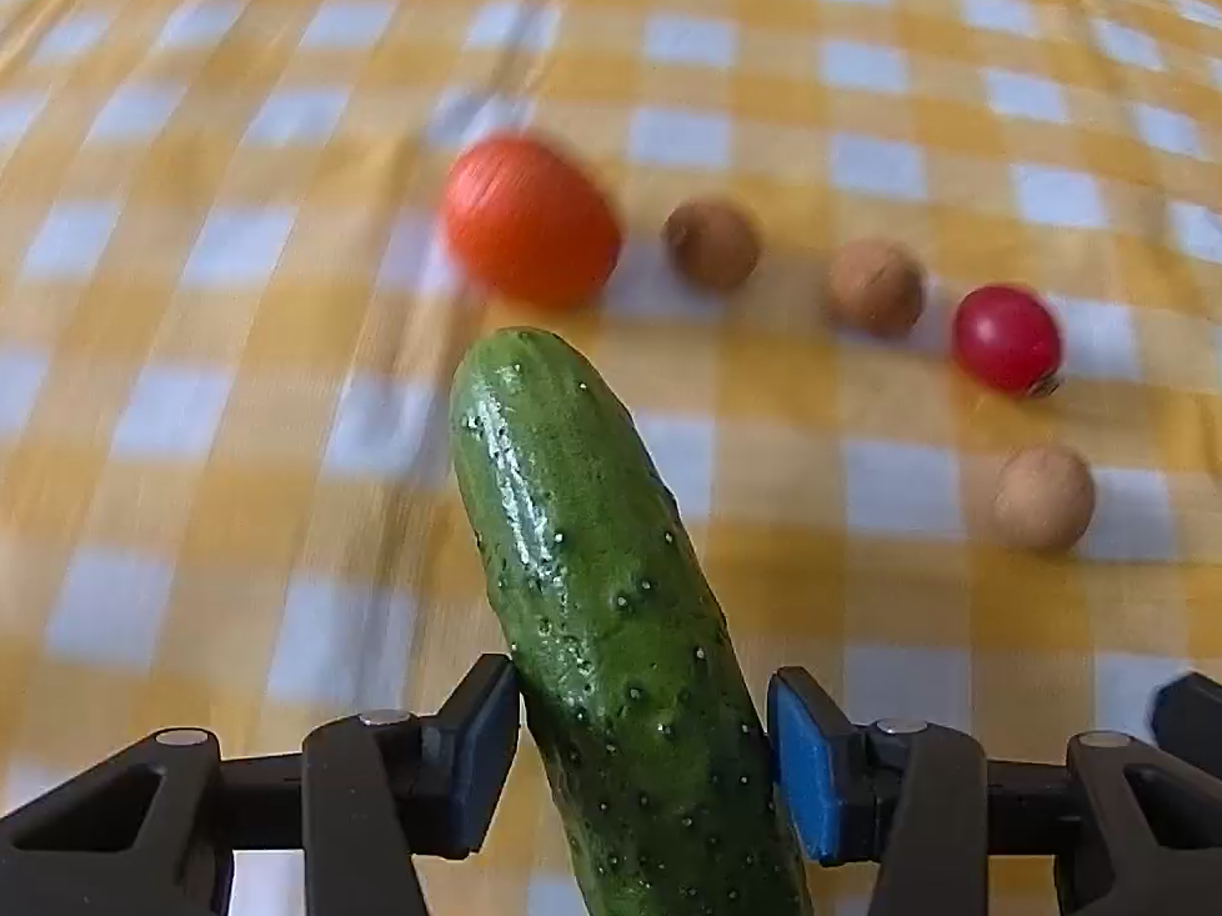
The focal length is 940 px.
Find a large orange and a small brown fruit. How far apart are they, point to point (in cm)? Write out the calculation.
Large orange: at (532, 226), depth: about 21.9 cm
Small brown fruit: at (712, 238), depth: about 23.8 cm
Difference across the image: about 4.4 cm
Depth difference = 23.8 - 21.9 = 1.9 cm
Distance = sqrt(difference across the image^2 + depth difference^2) = sqrt(4.4^2 + 1.9^2) = 4.8 cm
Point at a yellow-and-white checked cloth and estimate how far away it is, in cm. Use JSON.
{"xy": [116, 136], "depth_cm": 27.3}
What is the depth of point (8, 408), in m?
0.22
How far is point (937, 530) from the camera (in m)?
0.22
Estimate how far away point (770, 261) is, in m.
0.26
